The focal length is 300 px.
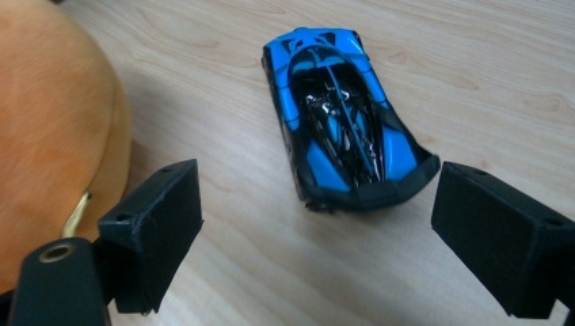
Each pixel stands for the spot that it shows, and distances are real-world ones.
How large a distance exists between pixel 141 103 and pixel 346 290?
18.3cm

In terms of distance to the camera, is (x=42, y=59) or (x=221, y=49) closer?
(x=42, y=59)

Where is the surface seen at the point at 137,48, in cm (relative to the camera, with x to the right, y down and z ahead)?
(-12.3, -9.4, 24.1)

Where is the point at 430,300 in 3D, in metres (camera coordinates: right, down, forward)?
(0.069, 0.066, 0.140)

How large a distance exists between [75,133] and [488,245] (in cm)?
14.8

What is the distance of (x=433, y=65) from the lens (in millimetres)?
215

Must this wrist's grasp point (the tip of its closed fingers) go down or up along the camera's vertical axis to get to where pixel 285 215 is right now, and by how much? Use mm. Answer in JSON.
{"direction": "down", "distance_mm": 23}

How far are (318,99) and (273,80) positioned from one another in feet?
0.116

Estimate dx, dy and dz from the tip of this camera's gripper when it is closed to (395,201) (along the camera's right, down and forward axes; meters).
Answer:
(0.041, 0.011, 0.023)

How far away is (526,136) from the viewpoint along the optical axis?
182mm

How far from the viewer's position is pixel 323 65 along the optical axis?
7.18 inches

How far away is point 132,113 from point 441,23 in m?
0.249

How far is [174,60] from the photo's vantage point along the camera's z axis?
0.761ft

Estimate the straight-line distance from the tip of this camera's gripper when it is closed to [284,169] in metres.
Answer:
0.067

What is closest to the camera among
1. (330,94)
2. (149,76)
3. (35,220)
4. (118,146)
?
(35,220)

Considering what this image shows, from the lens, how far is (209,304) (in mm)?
144

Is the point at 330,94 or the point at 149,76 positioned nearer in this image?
the point at 330,94

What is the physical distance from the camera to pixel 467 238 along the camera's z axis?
0.080 metres

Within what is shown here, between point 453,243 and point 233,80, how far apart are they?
0.180 meters

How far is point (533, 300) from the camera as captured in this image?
0.065 metres

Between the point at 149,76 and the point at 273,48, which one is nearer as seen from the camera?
the point at 273,48

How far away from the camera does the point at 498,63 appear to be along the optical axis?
21.3 centimetres

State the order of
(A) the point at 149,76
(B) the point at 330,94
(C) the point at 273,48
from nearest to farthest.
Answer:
(B) the point at 330,94 → (C) the point at 273,48 → (A) the point at 149,76

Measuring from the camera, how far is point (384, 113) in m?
0.163

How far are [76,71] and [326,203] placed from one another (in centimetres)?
12.2

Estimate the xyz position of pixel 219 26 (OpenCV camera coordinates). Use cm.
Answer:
(-5.8, -11.6, 25.0)

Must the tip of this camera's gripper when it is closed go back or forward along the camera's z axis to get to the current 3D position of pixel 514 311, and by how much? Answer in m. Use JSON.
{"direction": "back", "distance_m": 0.046}
